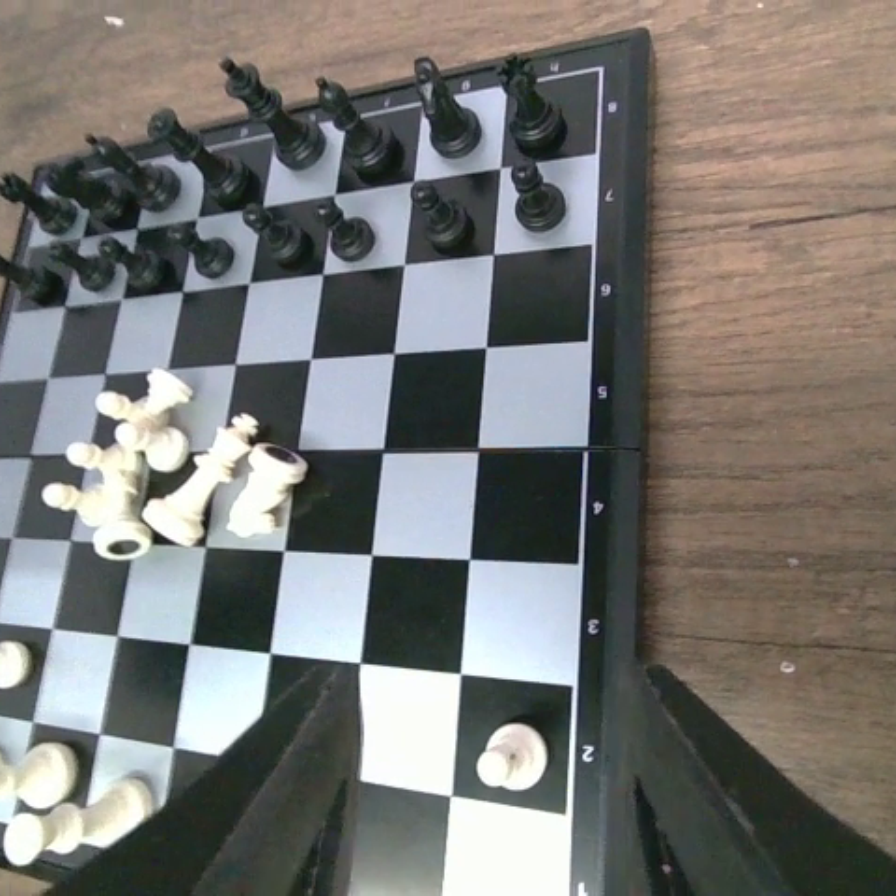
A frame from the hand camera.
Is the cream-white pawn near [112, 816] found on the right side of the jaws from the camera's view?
No.
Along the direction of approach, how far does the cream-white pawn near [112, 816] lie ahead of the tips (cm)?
Roughly 7.5 centimeters ahead of the tips.
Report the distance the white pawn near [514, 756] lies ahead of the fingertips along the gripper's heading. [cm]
Estimated 5.5 centimeters.
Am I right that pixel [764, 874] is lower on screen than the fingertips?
Yes.
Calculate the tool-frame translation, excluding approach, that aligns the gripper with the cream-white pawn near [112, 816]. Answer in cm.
It's 11.1 centimeters left and 12.0 centimeters down.
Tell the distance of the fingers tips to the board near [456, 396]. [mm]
It's 138 millimeters.
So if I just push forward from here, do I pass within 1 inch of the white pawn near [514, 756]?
No.
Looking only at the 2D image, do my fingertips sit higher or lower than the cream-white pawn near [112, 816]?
The fingertips are higher in the 2D image.
